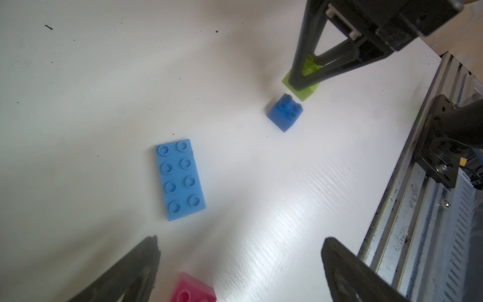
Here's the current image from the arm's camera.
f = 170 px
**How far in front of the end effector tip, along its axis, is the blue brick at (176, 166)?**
~6.6 centimeters.

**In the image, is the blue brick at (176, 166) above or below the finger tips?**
Above.

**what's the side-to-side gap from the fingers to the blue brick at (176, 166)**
5.7 centimeters to the left.

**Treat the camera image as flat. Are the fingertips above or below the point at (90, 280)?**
Above.

